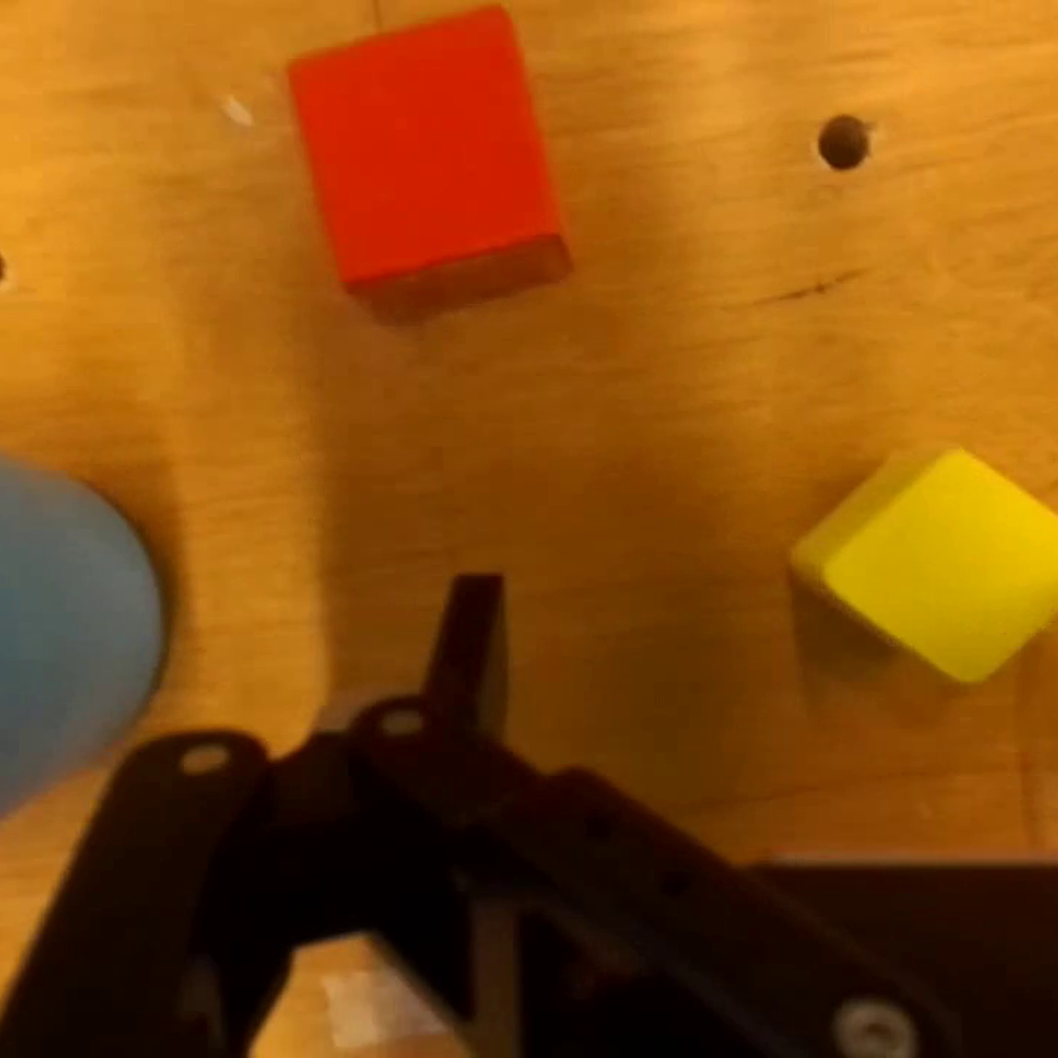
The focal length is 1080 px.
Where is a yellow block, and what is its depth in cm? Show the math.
Location: (961, 567)
Edge pixels: (892, 643), (1006, 477)
Span in the image = √((1006 - 892)² + (643 - 477)²) = 201 px
Physical span ≈ 3.2 cm
Distance from the camera = focal length · physical span / span in the image = 1080 · 3.2 / 201 = 17.2 cm
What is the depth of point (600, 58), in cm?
20.4
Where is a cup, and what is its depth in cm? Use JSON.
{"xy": [11, 588], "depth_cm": 14.3}
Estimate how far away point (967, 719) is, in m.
0.20
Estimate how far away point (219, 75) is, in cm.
20.7
